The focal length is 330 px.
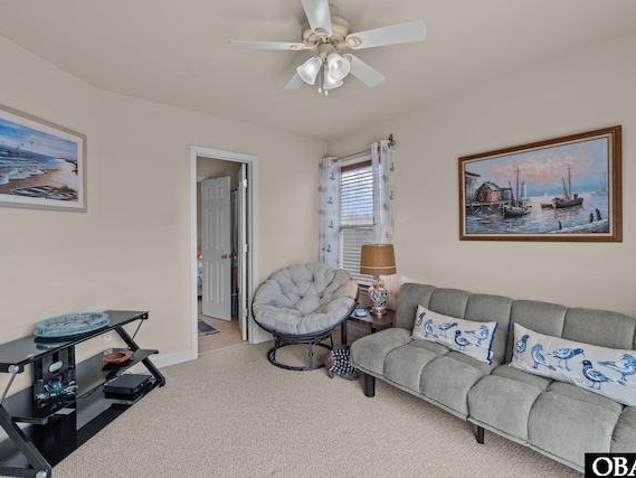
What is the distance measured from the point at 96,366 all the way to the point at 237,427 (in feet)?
4.03

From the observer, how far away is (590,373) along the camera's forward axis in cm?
189

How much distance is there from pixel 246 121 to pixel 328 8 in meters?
2.36

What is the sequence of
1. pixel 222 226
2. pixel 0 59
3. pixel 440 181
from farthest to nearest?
1. pixel 222 226
2. pixel 440 181
3. pixel 0 59

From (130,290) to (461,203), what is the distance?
3.12 meters

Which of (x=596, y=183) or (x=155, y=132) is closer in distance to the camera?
(x=596, y=183)

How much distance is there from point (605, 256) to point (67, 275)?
3885mm

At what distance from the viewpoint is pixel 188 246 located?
3.38m

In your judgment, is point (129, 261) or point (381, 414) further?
point (129, 261)

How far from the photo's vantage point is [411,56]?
92.7 inches

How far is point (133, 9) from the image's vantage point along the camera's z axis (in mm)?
1823

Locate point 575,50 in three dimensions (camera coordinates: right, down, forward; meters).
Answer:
(1.79, -1.31, 2.35)

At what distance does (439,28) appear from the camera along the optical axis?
205cm

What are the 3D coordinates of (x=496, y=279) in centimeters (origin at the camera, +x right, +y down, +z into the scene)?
(150, 34, 281)

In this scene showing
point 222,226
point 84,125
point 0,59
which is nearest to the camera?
point 0,59

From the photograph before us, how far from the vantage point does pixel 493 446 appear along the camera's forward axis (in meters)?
2.01

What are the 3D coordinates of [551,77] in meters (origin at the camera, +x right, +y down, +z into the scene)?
(1.72, -1.19, 2.48)

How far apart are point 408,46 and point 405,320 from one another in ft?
7.15

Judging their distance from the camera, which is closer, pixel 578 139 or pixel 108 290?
pixel 578 139

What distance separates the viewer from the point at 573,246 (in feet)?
7.91

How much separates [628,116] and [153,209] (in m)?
3.73

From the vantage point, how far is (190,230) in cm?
338

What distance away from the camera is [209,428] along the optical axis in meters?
2.19
